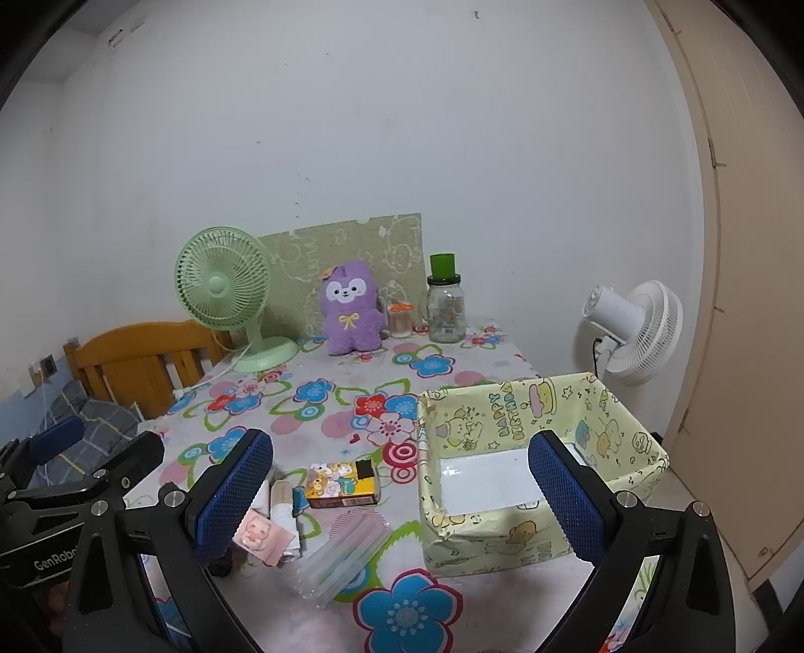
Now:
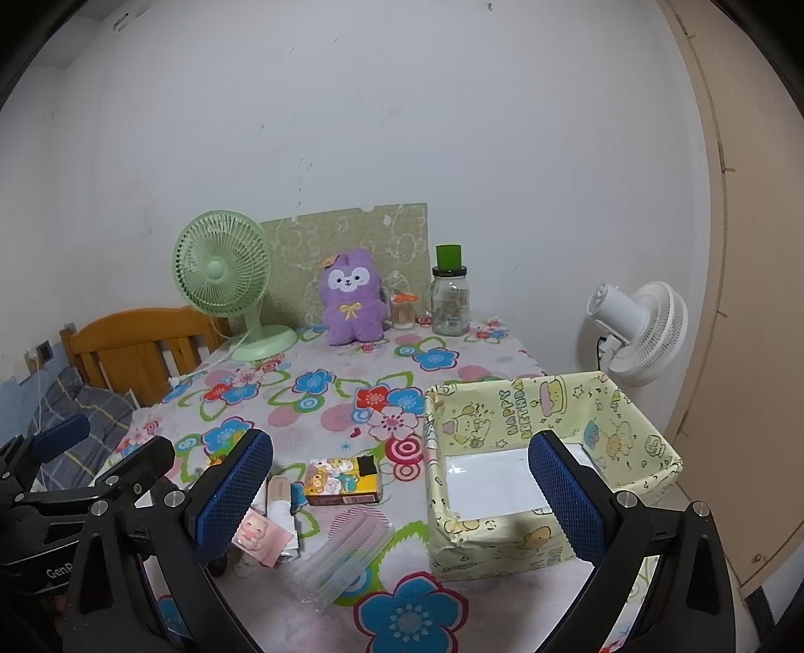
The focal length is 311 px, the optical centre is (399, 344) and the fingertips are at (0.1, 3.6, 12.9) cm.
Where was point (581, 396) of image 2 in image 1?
[571, 396]
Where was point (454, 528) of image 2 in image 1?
[441, 522]
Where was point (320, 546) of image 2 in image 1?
[320, 545]
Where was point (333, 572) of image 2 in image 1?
[333, 569]
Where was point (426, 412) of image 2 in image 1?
[418, 416]
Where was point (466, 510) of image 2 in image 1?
[455, 509]
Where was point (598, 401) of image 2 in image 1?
[588, 401]
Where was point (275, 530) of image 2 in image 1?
[278, 531]
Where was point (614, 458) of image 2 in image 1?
[604, 456]
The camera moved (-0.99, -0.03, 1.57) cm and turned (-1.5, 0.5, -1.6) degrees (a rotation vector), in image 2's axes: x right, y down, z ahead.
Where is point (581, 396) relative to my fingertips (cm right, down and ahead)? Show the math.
Match in image 1: (571, 396)
Lens distortion: too large to triangulate
Depth by eye: about 28.6 cm
Right of the camera: about 19.3 cm
Down from the camera: about 5.5 cm
From the fingertips = (right, down, depth) - fingertips = (19.3, 5.5, 28.6) - (0.1, 3.6, 12.9) = (19.2, 1.9, 15.7) cm
Between the fingers? no
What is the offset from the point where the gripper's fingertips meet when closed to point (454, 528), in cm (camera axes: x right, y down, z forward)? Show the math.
Match in image 1: (441, 522)
Lens distortion: too large to triangulate
Depth by eye: about 14.9 cm
Right of the camera: about 3.0 cm
Down from the camera: about 10.3 cm
From the fingertips = (right, down, depth) - fingertips = (3.0, 10.3, 14.9) - (0.1, 3.6, 12.9) = (2.9, 6.7, 2.0) cm
Between the fingers? no
